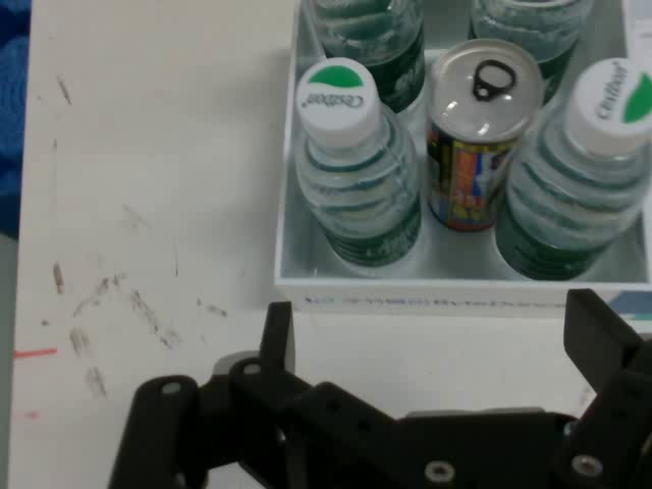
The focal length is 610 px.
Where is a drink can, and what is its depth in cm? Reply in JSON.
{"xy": [487, 82], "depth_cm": 29.3}
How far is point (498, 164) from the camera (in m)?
0.30
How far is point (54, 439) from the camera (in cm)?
41.2
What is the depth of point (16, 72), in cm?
57.4
